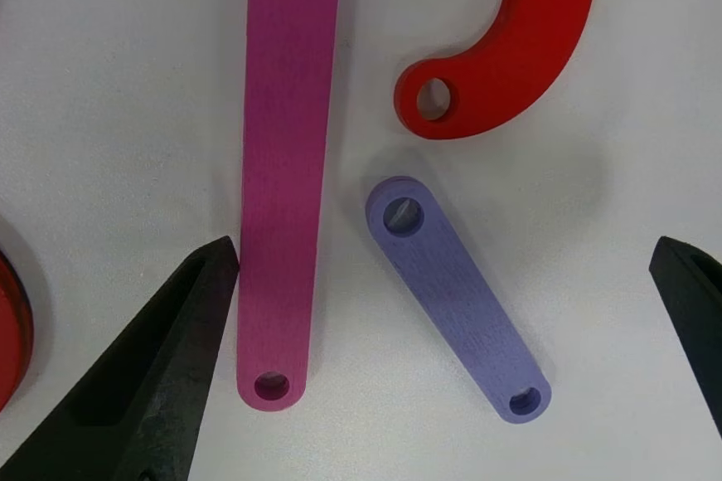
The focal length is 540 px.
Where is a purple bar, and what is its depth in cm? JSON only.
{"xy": [457, 298], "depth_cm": 14.3}
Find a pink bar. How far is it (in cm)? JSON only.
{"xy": [279, 190], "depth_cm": 12.3}
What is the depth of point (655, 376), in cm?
17.9
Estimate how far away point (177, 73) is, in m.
0.115
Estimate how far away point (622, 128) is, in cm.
14.2
